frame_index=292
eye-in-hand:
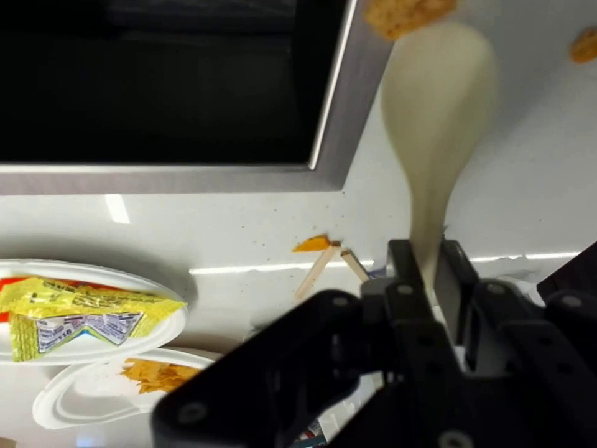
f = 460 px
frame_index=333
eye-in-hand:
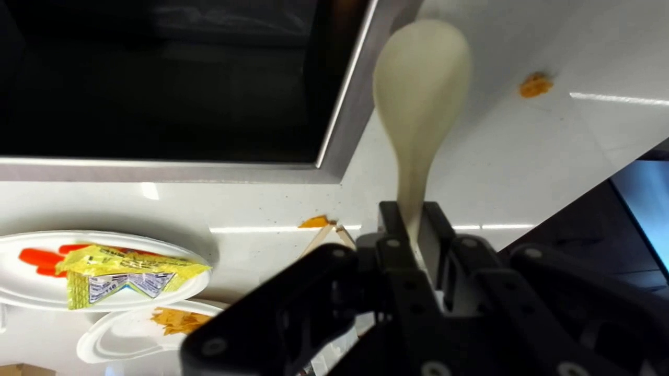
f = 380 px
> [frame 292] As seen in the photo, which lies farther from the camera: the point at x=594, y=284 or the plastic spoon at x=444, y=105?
point at x=594, y=284
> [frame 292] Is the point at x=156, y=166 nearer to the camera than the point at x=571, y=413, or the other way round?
point at x=571, y=413
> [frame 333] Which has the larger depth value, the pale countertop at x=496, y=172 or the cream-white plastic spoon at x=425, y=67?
pale countertop
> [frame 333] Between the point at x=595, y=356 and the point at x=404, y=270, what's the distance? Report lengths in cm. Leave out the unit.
4.6
